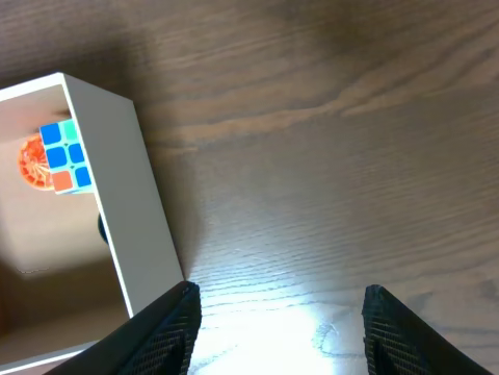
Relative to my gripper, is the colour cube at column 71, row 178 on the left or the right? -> left
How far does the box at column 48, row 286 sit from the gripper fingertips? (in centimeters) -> about 33.4 cm
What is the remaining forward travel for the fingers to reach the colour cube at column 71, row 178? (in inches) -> about 6.7 in
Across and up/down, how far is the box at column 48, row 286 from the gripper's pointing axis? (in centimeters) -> left 23.0 cm, down 15.6 cm
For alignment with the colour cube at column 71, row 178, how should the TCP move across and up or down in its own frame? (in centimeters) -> left 16.6 cm, down 3.4 cm
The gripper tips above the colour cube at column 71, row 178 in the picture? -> no
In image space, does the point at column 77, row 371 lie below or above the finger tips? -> below
